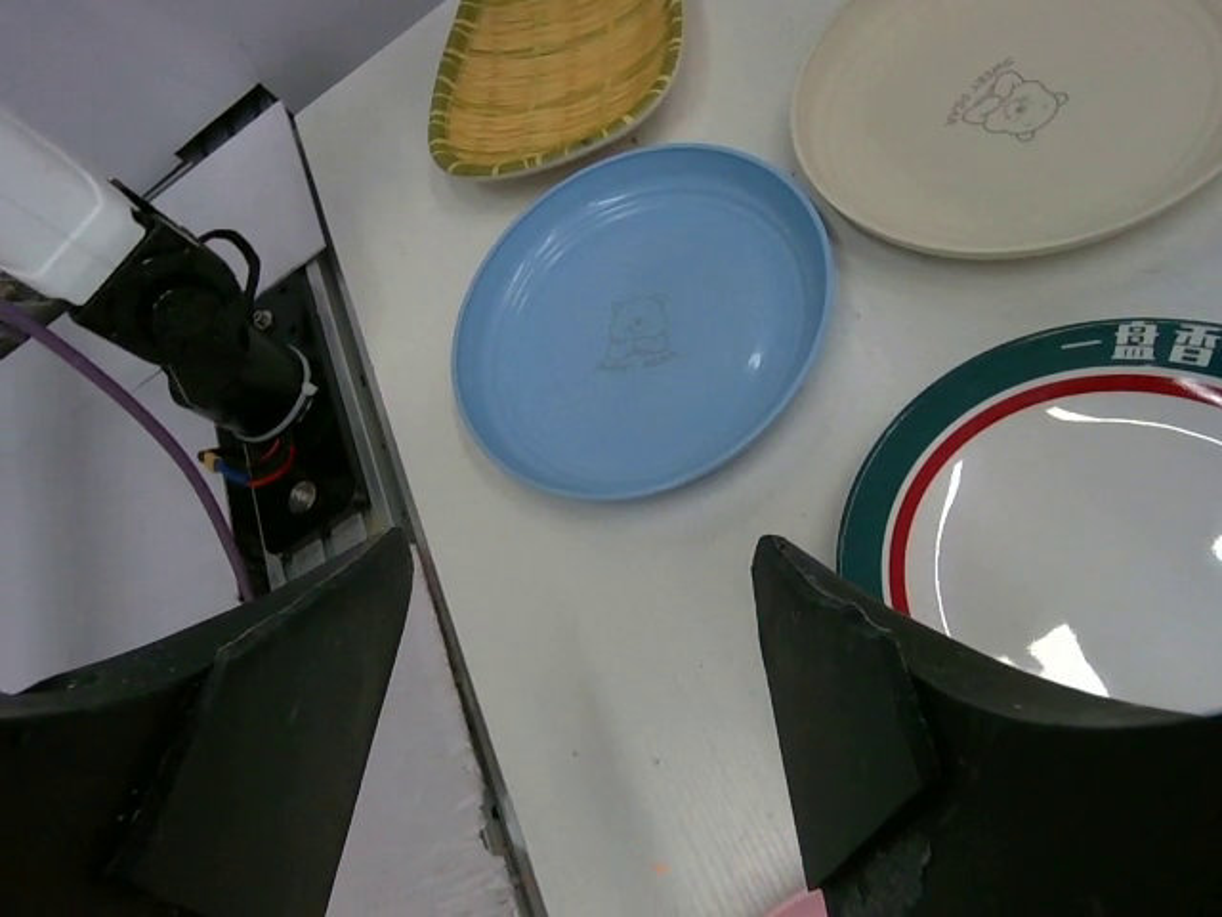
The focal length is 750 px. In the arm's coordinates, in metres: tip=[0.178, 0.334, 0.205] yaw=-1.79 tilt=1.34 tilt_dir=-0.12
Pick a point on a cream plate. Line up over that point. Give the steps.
Cream plate: pixel (969, 128)
Where the gripper would land: (766, 688)
Error right in the picture ≈ 0.120 m
Error up in the picture ≈ 0.251 m
Picture right, in the arm's axes = (cos(yaw), sin(yaw)) = (cos(-1.79), sin(-1.79)) = (-0.217, -0.976)
Picture up, in the arm's axes = (-sin(yaw), cos(yaw)) = (0.976, -0.217)
Move = error right · picture right + error up · picture up = 0.120 · (-0.217, -0.976) + 0.251 · (0.976, -0.217) = (0.219, -0.172) m
New position = tip + move = (0.178, 0.334) + (0.219, -0.172) = (0.397, 0.162) m
Distance to move = √(0.219² + (-0.172)²) = 0.278 m
Lined up already (within 0.02 m)? 0.278 ≥ 0.02, so no
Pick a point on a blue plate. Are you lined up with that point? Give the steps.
Blue plate: pixel (642, 316)
Where the gripper would land: (766, 688)
Error right in the picture ≈ -0.048 m
Error up in the picture ≈ 0.188 m
Picture right, in the arm's axes = (cos(yaw), sin(yaw)) = (cos(-1.79), sin(-1.79)) = (-0.217, -0.976)
Picture up, in the arm's axes = (-sin(yaw), cos(yaw)) = (0.976, -0.217)
Move = error right · picture right + error up · picture up = -0.048 · (-0.217, -0.976) + 0.188 · (0.976, -0.217) = (0.194, 0.006) m
New position = tip + move = (0.178, 0.334) + (0.194, 0.006) = (0.372, 0.340) m
Distance to move = √(0.194² + 0.006²) = 0.194 m
Lined up (within 0.02 m)? 0.194 ≥ 0.02, so no
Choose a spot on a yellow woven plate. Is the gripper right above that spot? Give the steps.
Yellow woven plate: pixel (545, 81)
Where the gripper would land: (766, 688)
Error right in the picture ≈ -0.109 m
Error up in the picture ≈ 0.383 m
Picture right, in the arm's axes = (cos(yaw), sin(yaw)) = (cos(-1.79), sin(-1.79)) = (-0.217, -0.976)
Picture up, in the arm's axes = (-sin(yaw), cos(yaw)) = (0.976, -0.217)
Move = error right · picture right + error up · picture up = -0.109 · (-0.217, -0.976) + 0.383 · (0.976, -0.217) = (0.397, 0.023) m
New position = tip + move = (0.178, 0.334) + (0.397, 0.023) = (0.575, 0.357) m
Distance to move = √(0.397² + 0.023²) = 0.398 m
Lined up (within 0.02 m)? 0.398 ≥ 0.02, so no
